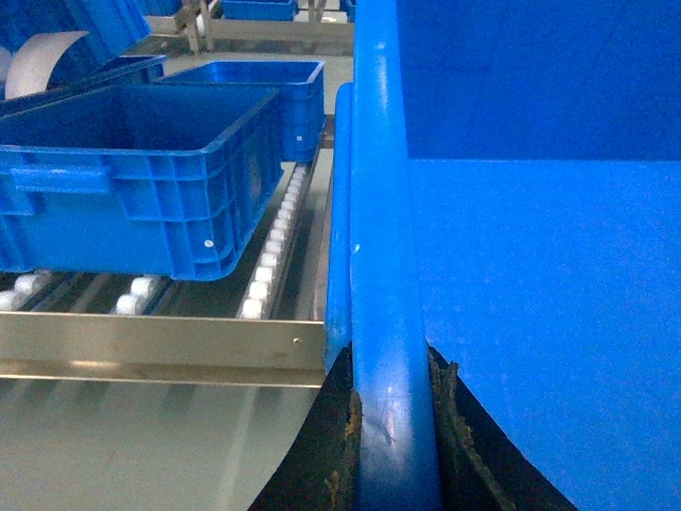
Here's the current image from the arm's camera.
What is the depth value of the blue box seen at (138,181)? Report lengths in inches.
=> 18.3 inches
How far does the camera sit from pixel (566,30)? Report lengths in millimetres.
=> 246 millimetres
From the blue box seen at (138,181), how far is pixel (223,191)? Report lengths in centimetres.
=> 9.3 centimetres
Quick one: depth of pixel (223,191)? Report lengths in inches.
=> 20.3 inches
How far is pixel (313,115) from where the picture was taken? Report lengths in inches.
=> 35.4 inches
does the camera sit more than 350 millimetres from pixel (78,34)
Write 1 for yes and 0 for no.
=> 1
